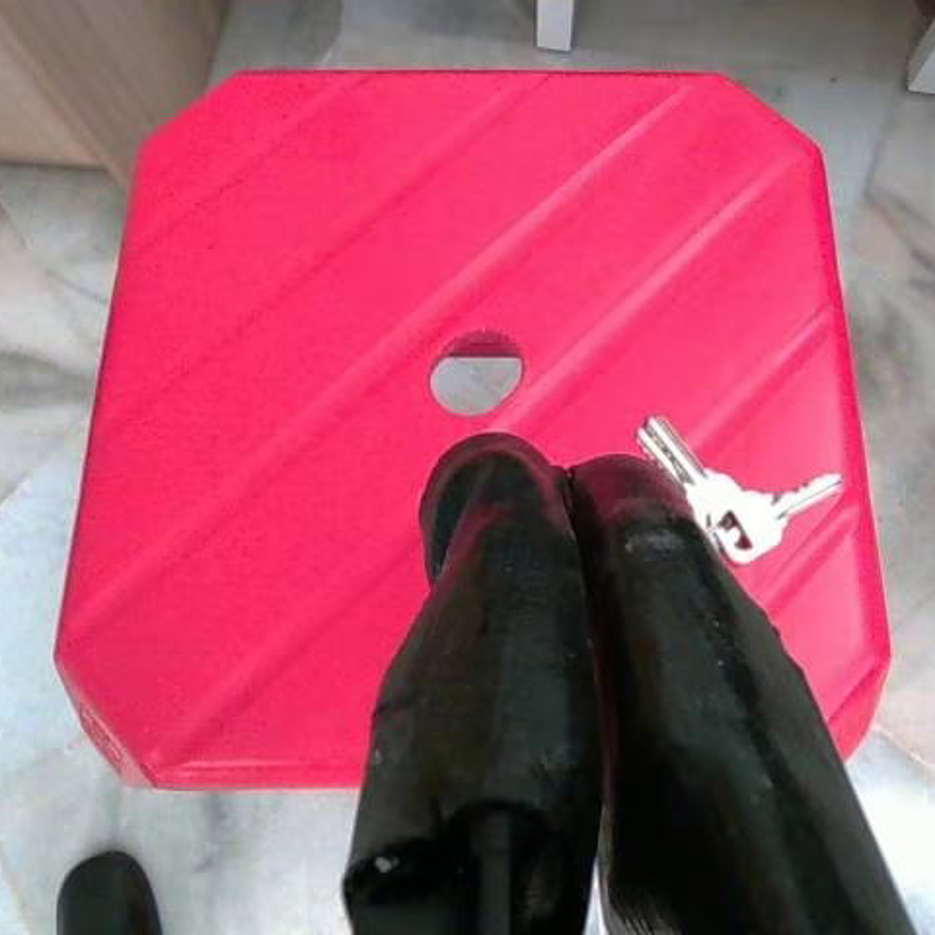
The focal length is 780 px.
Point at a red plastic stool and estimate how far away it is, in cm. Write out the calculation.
Location: (339, 224)
Edge pixels: (92, 429), (860, 429)
Apparent span = 860 - 92 = 768 px
True span ≈ 25.7 cm
Depth = focal length × true span / apparent span = 780 × 25.7 / 768 = 26.1 cm
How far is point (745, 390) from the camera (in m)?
0.252
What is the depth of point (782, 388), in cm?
25.2
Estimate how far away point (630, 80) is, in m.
0.291
